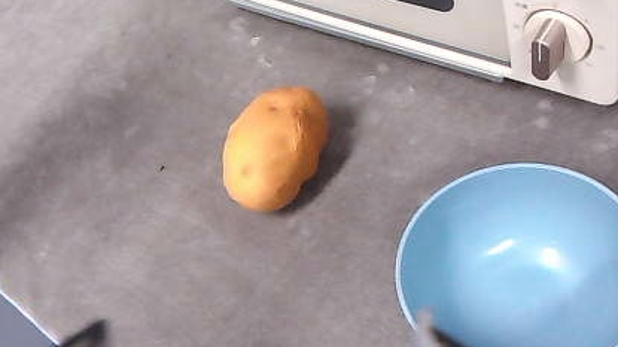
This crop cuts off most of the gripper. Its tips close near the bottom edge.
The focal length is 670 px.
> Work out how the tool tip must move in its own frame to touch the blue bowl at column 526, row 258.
Right 15.3 centimetres, down 9.6 centimetres, forward 23.6 centimetres
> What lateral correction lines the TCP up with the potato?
Right 1.1 centimetres
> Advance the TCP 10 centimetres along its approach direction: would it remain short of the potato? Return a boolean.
True
